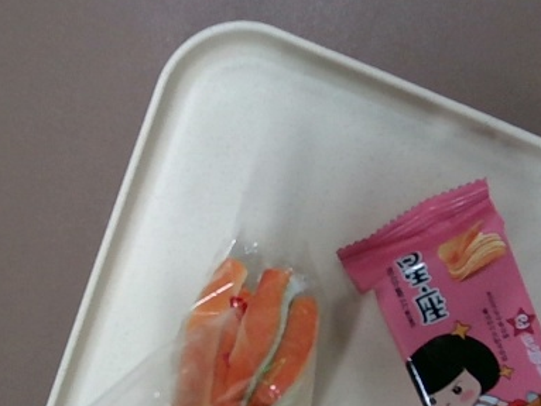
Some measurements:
Query: Roughly how far is the surface at 478,114 from the surface at 38,55 in the actual scene, in mm? Roughly is fine. Return JSON.
Result: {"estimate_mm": 175}
Query: How far does the surface at 478,114 lie from the point of view of this shot, in mm? Roughly is fine. Return JSON.
Result: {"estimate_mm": 207}
Query: Depth reading at the surface at 427,134, in mm? Roughly is fine. Return JSON.
Result: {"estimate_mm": 214}
Query: How far does the camera sit from the surface at 428,89, in mm? Roughly is fine. Return JSON.
Result: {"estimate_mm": 215}
Query: the depth at the surface at 60,90, in mm? Roughly is fine. Return JSON.
Result: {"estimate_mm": 225}
Query: What distance separates the surface at 38,55 from the camera, in mm? Roughly is fine. Return JSON.
Result: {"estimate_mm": 225}
Query: how far the surface at 390,2 from the surface at 60,90
[mm] Roughly is fine. Return JSON.
Result: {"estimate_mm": 135}
